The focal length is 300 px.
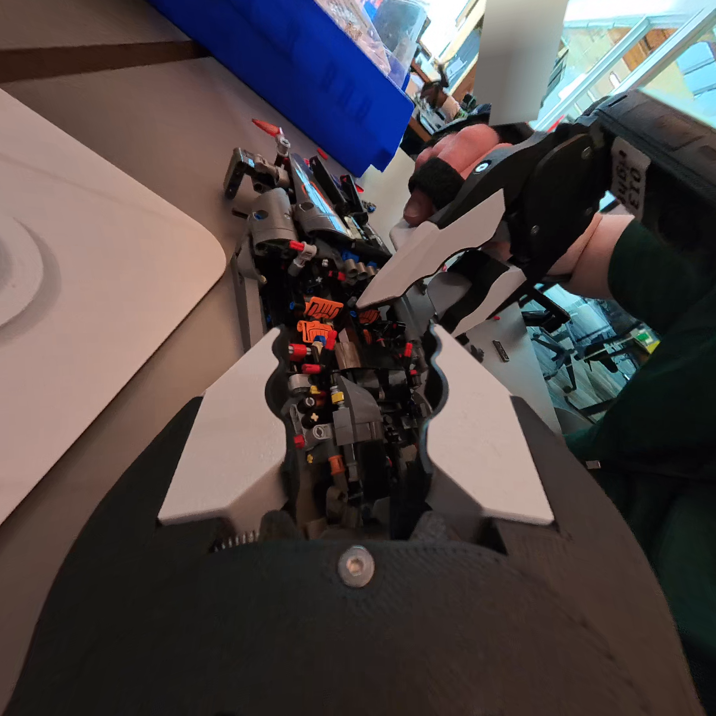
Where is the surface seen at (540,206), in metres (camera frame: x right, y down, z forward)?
(0.107, -0.089, 0.176)

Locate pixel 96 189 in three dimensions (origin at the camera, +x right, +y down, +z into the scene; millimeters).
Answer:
(-142, -91, 163)

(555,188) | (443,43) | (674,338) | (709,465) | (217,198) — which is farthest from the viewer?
(443,43)

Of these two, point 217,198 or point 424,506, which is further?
point 217,198

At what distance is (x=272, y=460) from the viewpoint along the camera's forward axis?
7.1cm

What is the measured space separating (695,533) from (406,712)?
0.391 meters

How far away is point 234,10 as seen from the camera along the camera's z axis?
29.4 cm

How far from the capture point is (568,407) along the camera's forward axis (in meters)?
2.569

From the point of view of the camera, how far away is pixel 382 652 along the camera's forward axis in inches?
1.60

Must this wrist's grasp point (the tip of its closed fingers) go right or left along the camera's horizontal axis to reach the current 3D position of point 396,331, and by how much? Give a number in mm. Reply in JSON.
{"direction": "right", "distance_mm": 26}

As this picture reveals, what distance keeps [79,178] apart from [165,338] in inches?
4.05

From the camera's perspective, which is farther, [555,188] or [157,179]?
[157,179]

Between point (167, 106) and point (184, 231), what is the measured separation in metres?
0.142

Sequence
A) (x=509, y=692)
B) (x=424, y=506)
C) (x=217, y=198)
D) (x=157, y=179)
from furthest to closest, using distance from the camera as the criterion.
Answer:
(x=217, y=198) > (x=157, y=179) > (x=424, y=506) > (x=509, y=692)

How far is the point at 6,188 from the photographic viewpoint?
13.6 centimetres

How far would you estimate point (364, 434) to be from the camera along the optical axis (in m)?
0.133

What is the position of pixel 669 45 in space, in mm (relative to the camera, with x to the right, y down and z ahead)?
(3020, -3024, 2908)

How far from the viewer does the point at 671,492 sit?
0.299m

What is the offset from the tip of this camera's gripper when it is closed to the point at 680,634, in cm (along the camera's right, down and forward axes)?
(26.3, 24.1, 9.3)

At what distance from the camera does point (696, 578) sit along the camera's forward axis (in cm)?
25.3

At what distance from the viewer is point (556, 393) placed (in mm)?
2576

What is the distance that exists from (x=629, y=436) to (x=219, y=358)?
44.0cm

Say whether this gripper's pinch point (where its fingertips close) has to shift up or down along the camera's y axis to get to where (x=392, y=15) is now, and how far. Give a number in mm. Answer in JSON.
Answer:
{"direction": "up", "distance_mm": 483}

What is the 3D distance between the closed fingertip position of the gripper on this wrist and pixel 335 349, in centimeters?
2.3

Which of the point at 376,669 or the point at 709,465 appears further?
the point at 709,465

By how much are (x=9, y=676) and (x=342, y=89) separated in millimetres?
460

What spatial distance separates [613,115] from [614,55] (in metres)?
5.666
